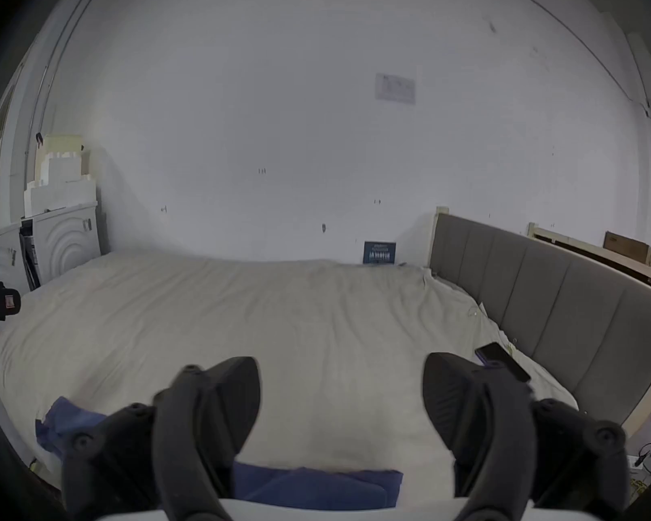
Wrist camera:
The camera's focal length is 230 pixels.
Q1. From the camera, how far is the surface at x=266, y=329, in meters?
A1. 0.605 m

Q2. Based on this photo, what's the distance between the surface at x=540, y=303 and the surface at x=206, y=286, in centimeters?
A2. 108.4 cm

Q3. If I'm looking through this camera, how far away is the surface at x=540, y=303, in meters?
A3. 0.399 m

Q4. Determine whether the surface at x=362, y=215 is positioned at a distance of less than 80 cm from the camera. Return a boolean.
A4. False

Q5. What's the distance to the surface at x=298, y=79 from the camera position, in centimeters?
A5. 95.7 cm

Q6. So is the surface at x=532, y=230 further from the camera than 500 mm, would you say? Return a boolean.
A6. True

